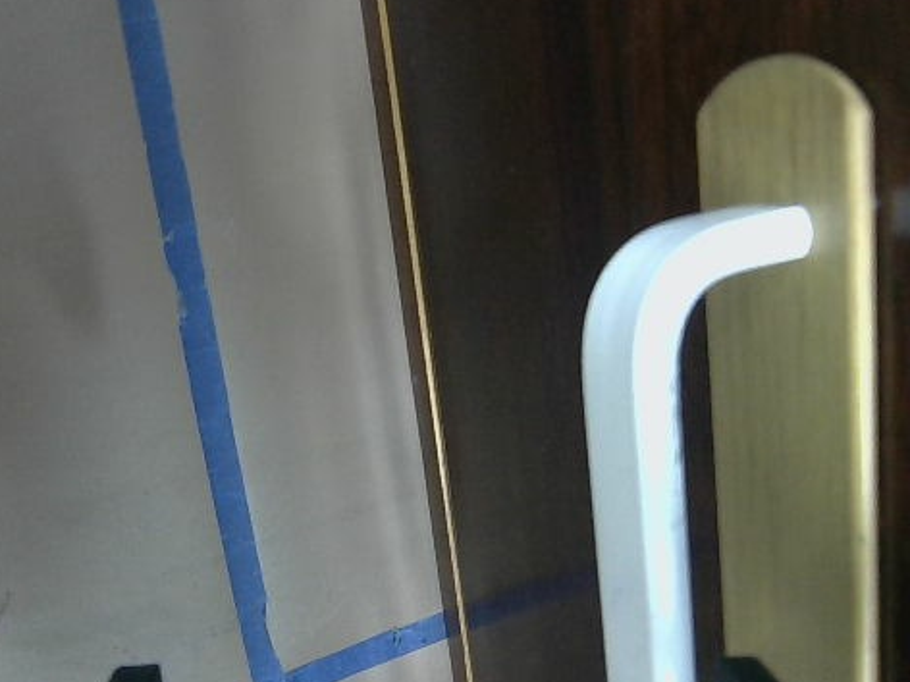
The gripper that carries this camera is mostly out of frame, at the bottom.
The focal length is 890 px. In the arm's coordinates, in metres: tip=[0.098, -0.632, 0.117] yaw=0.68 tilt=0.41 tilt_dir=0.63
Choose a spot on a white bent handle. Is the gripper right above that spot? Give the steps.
White bent handle: pixel (654, 280)
Where the gripper would land: (248, 504)
Gap right in the picture ≈ 0.015 m
Gap up in the picture ≈ 0.073 m
Picture right, in the arm's axes = (cos(yaw), sin(yaw)) = (cos(0.68), sin(0.68)) = (0.778, 0.629)
Picture up, in the arm's axes = (-sin(yaw), cos(yaw)) = (-0.629, 0.778)
Move = gap right × picture right + gap up × picture up = 0.015 × (0.778, 0.629) + 0.073 × (-0.629, 0.778) = (-0.034, 0.066) m
New position = tip + move = (0.098, -0.632) + (-0.034, 0.066) = (0.064, -0.566) m
Distance to move = √((-0.034)² + 0.066²) = 0.074 m
Lined up (within 0.02 m)? 0.074 ≥ 0.02, so no
